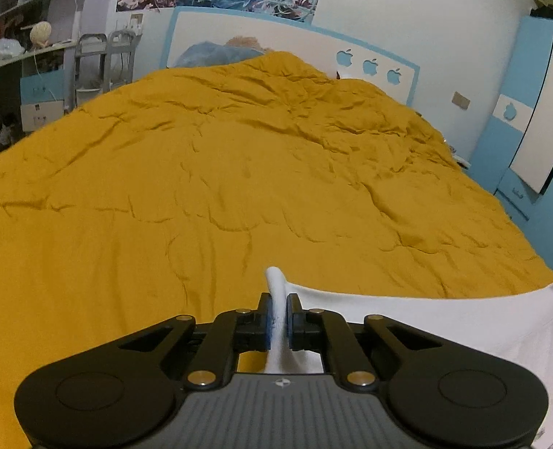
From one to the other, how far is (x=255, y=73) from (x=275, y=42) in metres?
0.55

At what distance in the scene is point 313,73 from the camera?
108.0 centimetres

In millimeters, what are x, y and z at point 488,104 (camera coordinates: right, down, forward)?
(1703, -1003, 1502)

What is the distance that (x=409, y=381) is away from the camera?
2.04 inches

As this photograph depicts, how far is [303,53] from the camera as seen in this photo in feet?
4.44

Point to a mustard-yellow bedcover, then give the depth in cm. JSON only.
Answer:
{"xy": [244, 173], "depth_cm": 45.1}

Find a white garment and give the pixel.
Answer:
(426, 319)

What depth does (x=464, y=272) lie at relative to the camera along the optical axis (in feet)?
1.17

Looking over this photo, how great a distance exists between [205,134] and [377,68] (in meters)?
1.38

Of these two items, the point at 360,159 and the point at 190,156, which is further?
the point at 360,159

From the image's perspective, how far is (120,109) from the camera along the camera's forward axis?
1.751ft

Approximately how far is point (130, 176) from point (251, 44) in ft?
4.50

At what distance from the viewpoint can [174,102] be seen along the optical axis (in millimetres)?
676

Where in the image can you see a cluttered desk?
(27, 65)

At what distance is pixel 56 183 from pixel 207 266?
0.947ft

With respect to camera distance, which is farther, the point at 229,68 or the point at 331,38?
the point at 331,38

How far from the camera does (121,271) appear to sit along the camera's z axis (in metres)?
0.23

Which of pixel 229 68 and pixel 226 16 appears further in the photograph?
pixel 226 16

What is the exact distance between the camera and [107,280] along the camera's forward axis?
0.698 ft

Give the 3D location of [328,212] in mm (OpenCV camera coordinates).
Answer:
(80, -19, 410)
